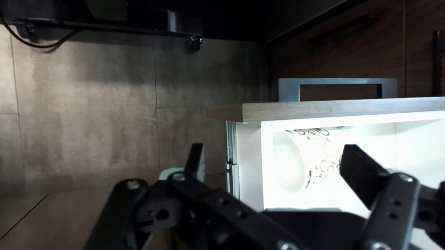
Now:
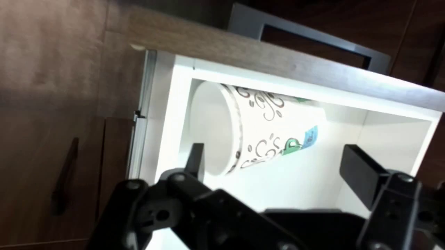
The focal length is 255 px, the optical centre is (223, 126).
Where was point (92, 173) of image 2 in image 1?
hidden
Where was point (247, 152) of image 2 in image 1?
[315, 170]
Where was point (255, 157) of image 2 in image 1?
[321, 173]
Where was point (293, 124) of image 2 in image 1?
[339, 145]
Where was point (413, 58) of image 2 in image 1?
[419, 71]
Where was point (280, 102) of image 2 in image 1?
[326, 132]
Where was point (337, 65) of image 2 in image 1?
[357, 101]
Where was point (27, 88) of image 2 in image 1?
[106, 169]
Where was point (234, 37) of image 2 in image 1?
[293, 103]
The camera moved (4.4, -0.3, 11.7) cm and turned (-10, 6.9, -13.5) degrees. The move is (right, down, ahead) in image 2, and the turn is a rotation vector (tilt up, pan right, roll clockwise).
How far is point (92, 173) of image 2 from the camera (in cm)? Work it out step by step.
In image 1: hidden, so can't triangulate
Depth ≈ 47.0 cm
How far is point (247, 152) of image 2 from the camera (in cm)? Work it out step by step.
In image 1: (315, 170)
Lens distortion: small
Corrected for the turn = (315, 170) rotated by (10, -6.9, 13.5) degrees = (273, 140)
Parallax in x = 273 - 247 = 26 px
Pixels from centre = 273 - 223 = 50 px
Depth = (focal length * move right - pixels from centre * move ahead) / parallax = (255 * 4.4 - 50 * 11.7) / 26 = (1122 - 585) / 26 = 537 / 26 = 20.7 cm
